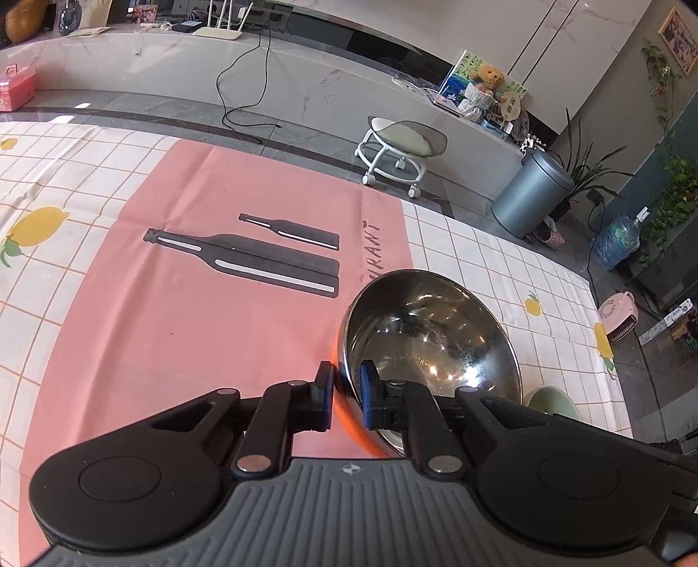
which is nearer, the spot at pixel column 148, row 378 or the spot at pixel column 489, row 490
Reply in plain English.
Comparing the spot at pixel column 148, row 378 and the spot at pixel column 489, row 490, the smaller distance from the camera belongs to the spot at pixel column 489, row 490.
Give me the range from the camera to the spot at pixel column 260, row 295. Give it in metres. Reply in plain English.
Seen from the camera, the spot at pixel column 260, row 295 lies at a depth of 0.248 m.
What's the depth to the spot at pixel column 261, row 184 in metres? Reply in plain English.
Along the camera's viewing axis, the spot at pixel column 261, row 184 is 0.326 m out.
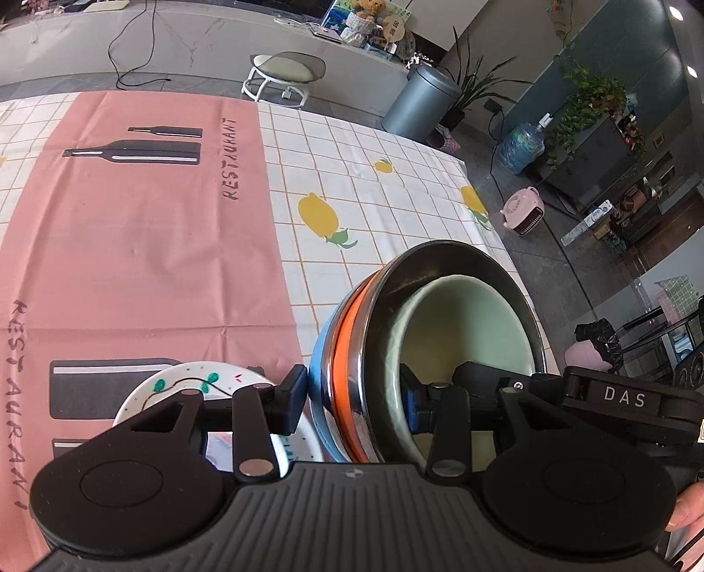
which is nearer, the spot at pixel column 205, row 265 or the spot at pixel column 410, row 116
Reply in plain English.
Comparing the spot at pixel column 205, row 265 and the spot at pixel column 410, row 116, the smaller distance from the camera belongs to the spot at pixel column 205, row 265.
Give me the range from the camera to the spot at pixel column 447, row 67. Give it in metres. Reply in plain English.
Seen from the camera, the spot at pixel column 447, row 67 lies at a depth of 1.553 m.
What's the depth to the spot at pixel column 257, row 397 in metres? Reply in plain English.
Along the camera's viewing axis, the spot at pixel column 257, row 397 is 0.092 m out.
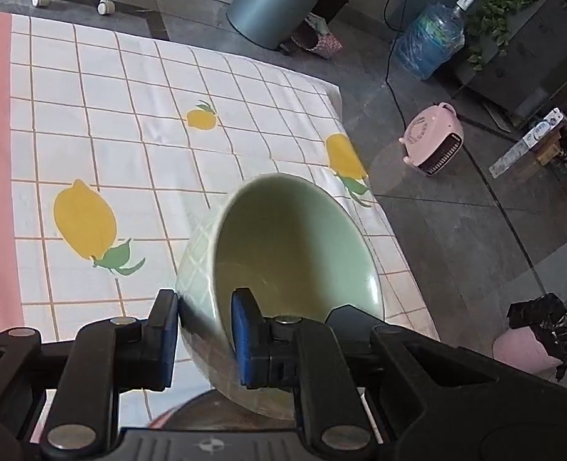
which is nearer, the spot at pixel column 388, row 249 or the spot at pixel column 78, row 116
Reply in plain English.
Comparing the spot at pixel column 388, row 249 and the spot at pixel column 78, row 116, the smaller distance from the camera belongs to the spot at pixel column 78, row 116.
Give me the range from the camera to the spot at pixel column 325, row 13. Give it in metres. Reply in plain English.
Seen from the camera, the spot at pixel column 325, row 13 lies at a depth of 1.753 m.
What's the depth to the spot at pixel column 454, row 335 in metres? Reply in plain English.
Along the camera's viewing axis, the spot at pixel column 454, row 335 is 1.264 m out.
